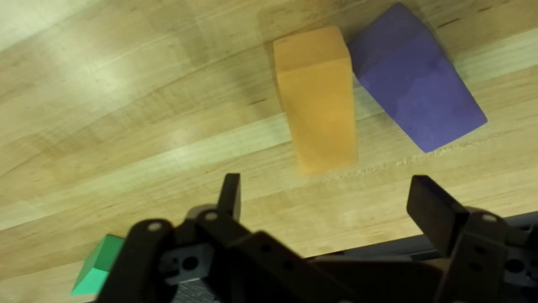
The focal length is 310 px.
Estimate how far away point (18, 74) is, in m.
0.19
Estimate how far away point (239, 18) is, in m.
0.17
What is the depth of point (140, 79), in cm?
19.6
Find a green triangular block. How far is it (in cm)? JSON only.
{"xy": [99, 260], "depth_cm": 28.8}
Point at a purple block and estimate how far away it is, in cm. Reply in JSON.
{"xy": [404, 70], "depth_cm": 15.5}
